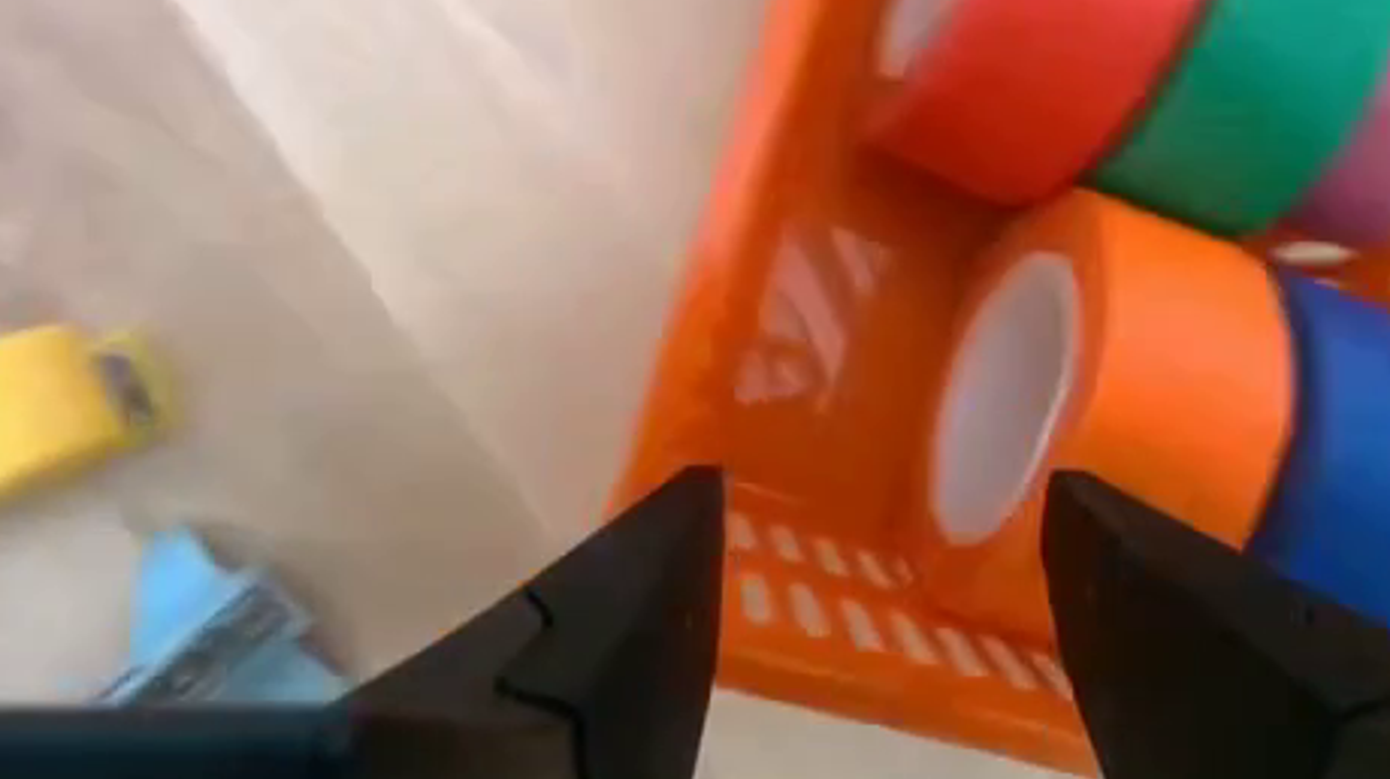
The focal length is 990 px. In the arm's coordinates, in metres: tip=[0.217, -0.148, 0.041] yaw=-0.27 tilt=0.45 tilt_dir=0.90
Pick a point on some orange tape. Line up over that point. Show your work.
Orange tape: pixel (1119, 366)
Spot straight below the gripper: (806, 476)
Error right in the image ~ 0.026 m
Error up in the image ~ 0.016 m
Image right, in the arm's axes = (cos(yaw), sin(yaw)) = (cos(-0.27), sin(-0.27)) = (0.964, -0.267)
Image up, in the arm's axes = (-sin(yaw), cos(yaw)) = (0.267, 0.964)
Move = error right * image right + error up * image up = 0.026 * (0.964, -0.267) + 0.016 * (0.267, 0.964) = (0.029, 0.008) m
Goal = tip + move = (0.217, -0.148) + (0.029, 0.008) = (0.246, -0.140) m
Distance to move = sqrt(0.029**2 + 0.008**2) = 0.030 m
Lined up to begin with (within 0.02 m)? 0.030 >= 0.02, so no
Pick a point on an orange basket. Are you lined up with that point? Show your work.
Orange basket: pixel (802, 351)
Spot straight below the gripper: (806, 476)
Error right in the image ~ -0.001 m
Error up in the image ~ 0.020 m
Image right, in the arm's axes = (cos(yaw), sin(yaw)) = (cos(-0.27), sin(-0.27)) = (0.964, -0.267)
Image up, in the arm's axes = (-sin(yaw), cos(yaw)) = (0.267, 0.964)
Move = error right * image right + error up * image up = -0.001 * (0.964, -0.267) + 0.020 * (0.267, 0.964) = (0.004, 0.020) m
Goal = tip + move = (0.217, -0.148) + (0.004, 0.020) = (0.221, -0.128) m
Distance to move = sqrt(0.004**2 + 0.020**2) = 0.02040 m
Lined up (within 0.02 m)? 0.02040 >= 0.02, so no
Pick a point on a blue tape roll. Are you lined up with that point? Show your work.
Blue tape roll: pixel (1382, 499)
Spot straight below the gripper: (806, 476)
Error right in the image ~ 0.058 m
Error up in the image ~ 0.000 m
Image right, in the arm's axes = (cos(yaw), sin(yaw)) = (cos(-0.27), sin(-0.27)) = (0.964, -0.267)
Image up, in the arm's axes = (-sin(yaw), cos(yaw)) = (0.267, 0.964)
Move = error right * image right + error up * image up = 0.058 * (0.964, -0.267) + 0.000 * (0.267, 0.964) = (0.056, -0.015) m
Goal = tip + move = (0.217, -0.148) + (0.056, -0.015) = (0.273, -0.163) m
Distance to move = sqrt(0.056**2 + (-0.015)**2) = 0.058 m
Lined up (within 0.02 m)? 0.058 >= 0.02, so no
